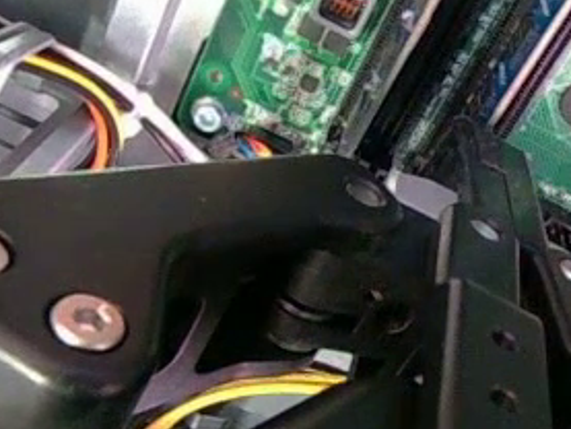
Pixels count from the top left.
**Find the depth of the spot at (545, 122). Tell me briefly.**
Close to 178 mm.

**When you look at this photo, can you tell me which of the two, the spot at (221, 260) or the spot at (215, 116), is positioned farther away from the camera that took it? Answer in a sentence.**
I'd go with the spot at (215, 116).

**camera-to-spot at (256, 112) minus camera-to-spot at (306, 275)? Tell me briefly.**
Something like 79 mm.

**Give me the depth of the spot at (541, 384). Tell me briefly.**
Roughly 87 mm from the viewpoint.

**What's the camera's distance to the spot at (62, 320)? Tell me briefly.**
Around 77 mm.

